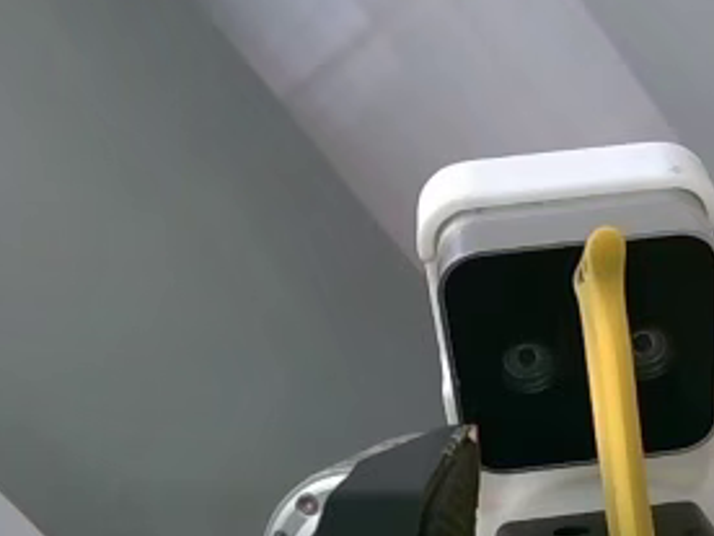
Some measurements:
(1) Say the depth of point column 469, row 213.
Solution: I'd estimate 15.3 centimeters.
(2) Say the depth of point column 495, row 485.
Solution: I'd estimate 16.6 centimeters.
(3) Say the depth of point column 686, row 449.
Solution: I'd estimate 15.8 centimeters.
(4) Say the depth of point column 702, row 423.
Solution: I'd estimate 15.6 centimeters.
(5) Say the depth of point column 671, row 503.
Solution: I'd estimate 16.4 centimeters.
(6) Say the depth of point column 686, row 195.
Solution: I'd estimate 14.8 centimeters.
